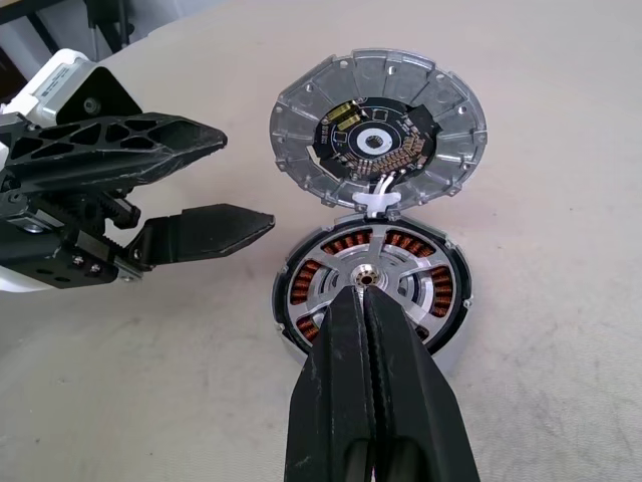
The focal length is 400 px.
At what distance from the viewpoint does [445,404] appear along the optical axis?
65 mm

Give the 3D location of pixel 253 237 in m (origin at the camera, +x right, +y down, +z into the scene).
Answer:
(-0.029, -0.002, 0.185)

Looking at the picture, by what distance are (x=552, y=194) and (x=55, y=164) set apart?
252mm

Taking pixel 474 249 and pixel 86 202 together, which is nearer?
pixel 86 202

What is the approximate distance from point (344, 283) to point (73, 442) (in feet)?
0.496

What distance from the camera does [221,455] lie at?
0.170 m

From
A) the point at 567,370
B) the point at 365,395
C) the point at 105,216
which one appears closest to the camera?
the point at 365,395

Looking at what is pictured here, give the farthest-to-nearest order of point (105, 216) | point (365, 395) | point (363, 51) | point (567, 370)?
point (105, 216) > point (567, 370) > point (363, 51) > point (365, 395)

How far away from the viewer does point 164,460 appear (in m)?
0.173

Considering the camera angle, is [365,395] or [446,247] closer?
[365,395]

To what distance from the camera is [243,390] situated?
0.186 m

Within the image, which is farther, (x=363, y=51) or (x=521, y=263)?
(x=521, y=263)

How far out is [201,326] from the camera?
21.6cm

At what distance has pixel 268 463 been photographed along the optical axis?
0.538 ft

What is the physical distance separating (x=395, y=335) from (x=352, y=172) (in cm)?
12.3

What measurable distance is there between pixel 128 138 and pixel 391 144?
0.342 feet

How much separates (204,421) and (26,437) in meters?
0.096

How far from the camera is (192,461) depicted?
0.171 meters

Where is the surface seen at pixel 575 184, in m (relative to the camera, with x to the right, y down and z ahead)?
(0.156, -0.034, 0.233)

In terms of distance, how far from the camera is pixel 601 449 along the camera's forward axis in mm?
141

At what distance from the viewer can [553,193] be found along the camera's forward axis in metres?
0.232

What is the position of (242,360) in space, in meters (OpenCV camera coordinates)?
(-0.036, 0.060, 0.197)
